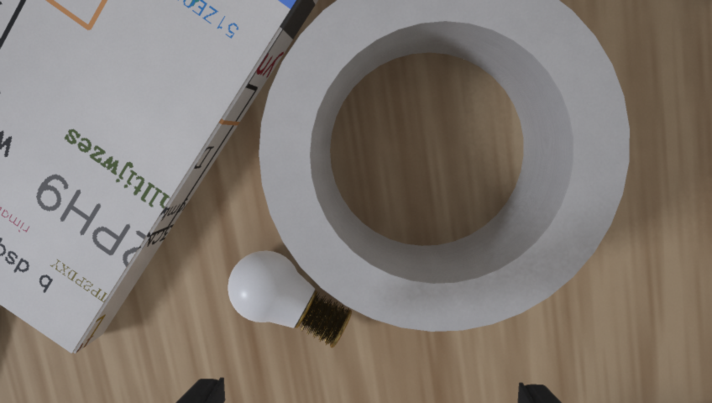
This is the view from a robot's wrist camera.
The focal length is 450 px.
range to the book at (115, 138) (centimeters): 16.8
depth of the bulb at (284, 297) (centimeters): 16.7
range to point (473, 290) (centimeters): 13.7
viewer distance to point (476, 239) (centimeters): 17.3
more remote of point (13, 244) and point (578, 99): point (13, 244)
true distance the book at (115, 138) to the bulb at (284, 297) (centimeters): 8.6
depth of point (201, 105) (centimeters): 16.4
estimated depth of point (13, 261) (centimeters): 17.7
